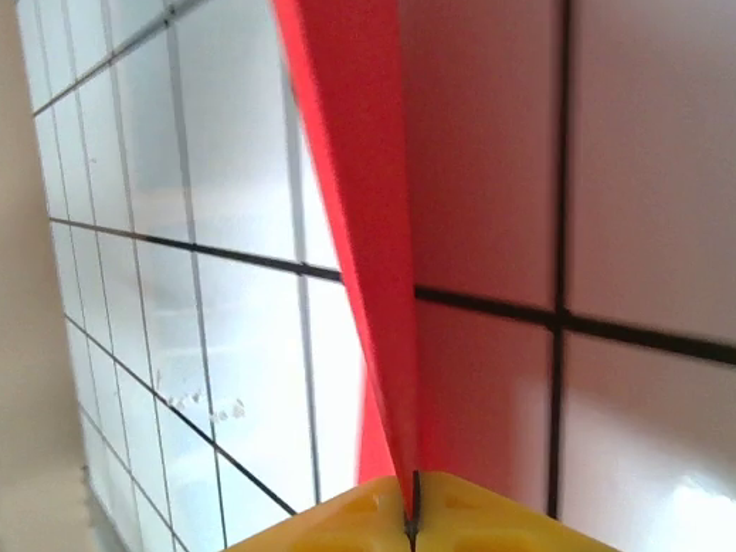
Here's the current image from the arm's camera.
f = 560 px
| camera-to-spot at pixel column 53, row 237 distance | 59.5 centimetres |
| the spot at pixel column 627, row 40 camera distance | 9.1 centimetres |
| depth reading for the spot at pixel column 641, row 409 | 9.7 centimetres |
| depth to the spot at pixel column 420, row 165 | 13.5 centimetres |
